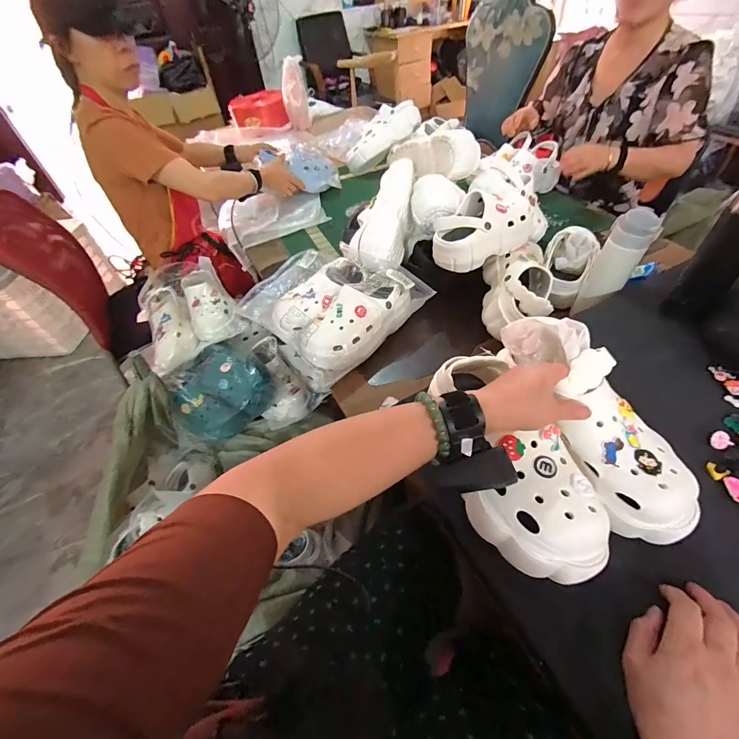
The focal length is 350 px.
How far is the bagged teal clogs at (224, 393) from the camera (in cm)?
90.2
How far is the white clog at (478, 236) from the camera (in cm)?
74.5
